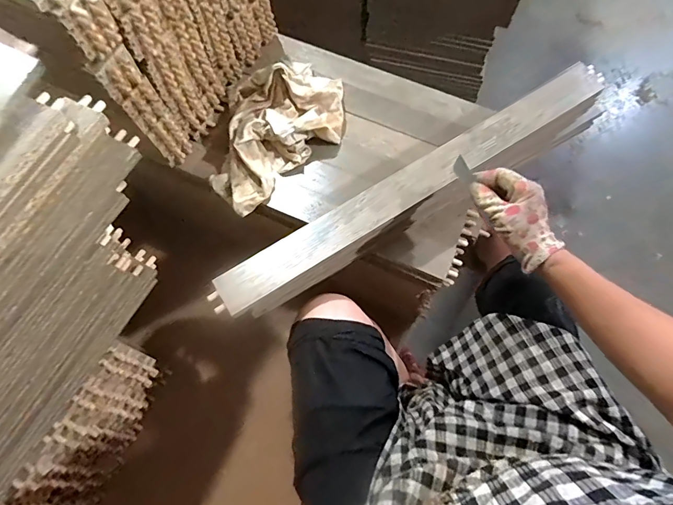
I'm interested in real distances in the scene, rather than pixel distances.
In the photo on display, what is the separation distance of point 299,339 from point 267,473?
0.379 meters

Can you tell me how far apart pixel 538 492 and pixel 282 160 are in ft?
1.840

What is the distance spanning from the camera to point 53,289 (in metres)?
0.473

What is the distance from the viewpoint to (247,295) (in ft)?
1.685

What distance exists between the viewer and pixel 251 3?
0.677m

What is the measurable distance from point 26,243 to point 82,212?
69 millimetres

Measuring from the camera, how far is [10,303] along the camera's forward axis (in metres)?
0.439

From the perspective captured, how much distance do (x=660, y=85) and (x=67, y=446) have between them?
166.0 cm

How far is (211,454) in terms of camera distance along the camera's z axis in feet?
2.593

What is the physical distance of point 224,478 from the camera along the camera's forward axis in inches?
28.94

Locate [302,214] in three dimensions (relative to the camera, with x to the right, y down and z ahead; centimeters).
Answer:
(-5.5, -6.0, 65.7)

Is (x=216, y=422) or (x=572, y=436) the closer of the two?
(x=572, y=436)

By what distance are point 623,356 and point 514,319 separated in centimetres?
15.7

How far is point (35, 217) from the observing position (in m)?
0.432

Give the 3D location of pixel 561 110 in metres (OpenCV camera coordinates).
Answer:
(0.343, -0.217, 0.627)

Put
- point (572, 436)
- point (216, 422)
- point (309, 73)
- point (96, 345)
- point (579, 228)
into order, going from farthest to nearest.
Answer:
point (579, 228)
point (216, 422)
point (309, 73)
point (96, 345)
point (572, 436)

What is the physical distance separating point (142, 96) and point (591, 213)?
1.011 m

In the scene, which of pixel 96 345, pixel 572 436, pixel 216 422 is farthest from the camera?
pixel 216 422

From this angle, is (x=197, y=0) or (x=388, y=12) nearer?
(x=197, y=0)

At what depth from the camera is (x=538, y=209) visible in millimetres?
464

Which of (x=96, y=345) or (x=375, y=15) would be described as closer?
(x=96, y=345)

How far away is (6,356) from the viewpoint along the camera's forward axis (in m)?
0.452

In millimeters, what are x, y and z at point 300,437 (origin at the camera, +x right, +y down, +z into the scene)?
(-45, 231, 515)
